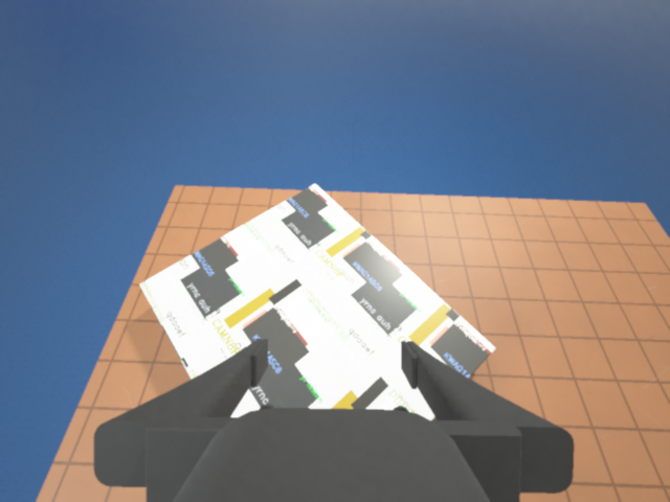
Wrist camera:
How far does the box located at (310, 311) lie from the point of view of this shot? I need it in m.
Around 0.243 metres.
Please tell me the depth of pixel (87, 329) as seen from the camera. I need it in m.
Depth: 1.082 metres.
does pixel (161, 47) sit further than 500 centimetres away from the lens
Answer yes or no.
no
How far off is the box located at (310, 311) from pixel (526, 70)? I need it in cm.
Roughly 267.8 centimetres in a straight line.
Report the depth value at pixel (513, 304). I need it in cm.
I'd say 28.8 centimetres.
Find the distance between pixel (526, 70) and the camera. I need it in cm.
Maybe 213.1 centimetres.
